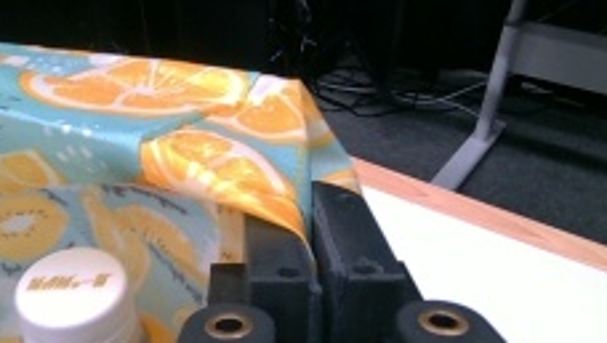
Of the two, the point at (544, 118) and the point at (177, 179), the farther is the point at (544, 118).
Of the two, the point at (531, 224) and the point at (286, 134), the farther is the point at (531, 224).
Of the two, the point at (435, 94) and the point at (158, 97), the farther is the point at (435, 94).
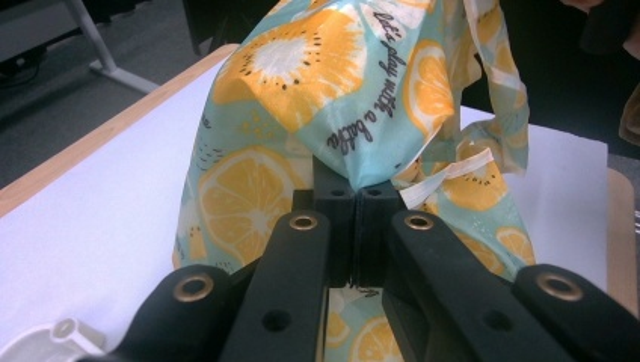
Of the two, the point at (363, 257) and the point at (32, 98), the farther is the point at (32, 98).
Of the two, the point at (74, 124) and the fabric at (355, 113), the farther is the point at (74, 124).
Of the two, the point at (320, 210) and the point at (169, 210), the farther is the point at (169, 210).
